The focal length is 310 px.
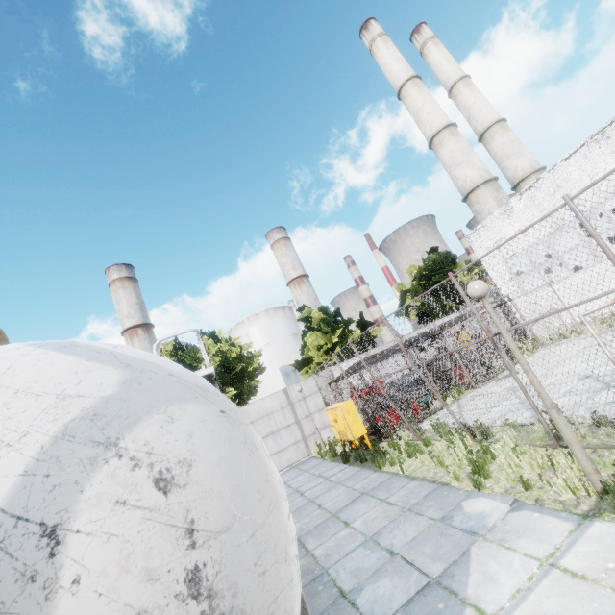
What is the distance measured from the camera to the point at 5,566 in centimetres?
108

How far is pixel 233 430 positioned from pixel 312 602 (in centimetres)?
485

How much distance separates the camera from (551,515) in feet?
14.5

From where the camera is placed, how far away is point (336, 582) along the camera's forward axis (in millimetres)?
5105

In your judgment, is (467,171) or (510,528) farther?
(467,171)

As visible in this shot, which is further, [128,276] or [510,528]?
[128,276]

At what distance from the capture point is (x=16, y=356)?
1819 millimetres

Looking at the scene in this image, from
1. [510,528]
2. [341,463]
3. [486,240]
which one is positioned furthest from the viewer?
[486,240]

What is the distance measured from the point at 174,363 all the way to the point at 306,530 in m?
7.40

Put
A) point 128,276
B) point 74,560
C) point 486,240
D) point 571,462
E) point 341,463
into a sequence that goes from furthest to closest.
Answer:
1. point 128,276
2. point 486,240
3. point 341,463
4. point 571,462
5. point 74,560

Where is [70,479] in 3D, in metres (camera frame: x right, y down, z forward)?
(-1.01, 0.73, 1.31)

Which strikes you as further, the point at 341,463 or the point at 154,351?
the point at 341,463

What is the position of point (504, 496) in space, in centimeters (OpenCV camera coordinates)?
(334, 320, 522)

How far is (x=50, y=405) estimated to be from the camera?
1.51 m

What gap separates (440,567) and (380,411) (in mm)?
8068

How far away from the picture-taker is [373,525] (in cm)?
638

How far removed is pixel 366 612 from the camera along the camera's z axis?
4.18 metres

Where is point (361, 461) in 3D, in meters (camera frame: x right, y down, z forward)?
(1.90, 5.39, 10.75)

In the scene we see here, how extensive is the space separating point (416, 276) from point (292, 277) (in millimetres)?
47820

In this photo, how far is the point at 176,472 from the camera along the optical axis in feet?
5.09

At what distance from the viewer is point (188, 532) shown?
56.4 inches

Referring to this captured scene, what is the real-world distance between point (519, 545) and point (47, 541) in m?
5.39

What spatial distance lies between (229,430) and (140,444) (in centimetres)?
58
